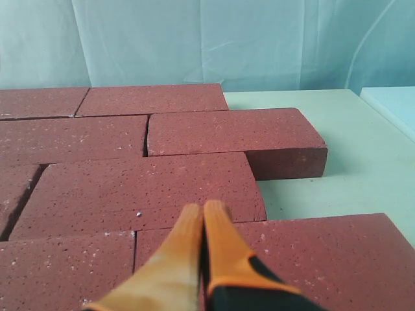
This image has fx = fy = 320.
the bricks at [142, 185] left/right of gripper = left
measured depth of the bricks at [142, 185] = 13.8 inches
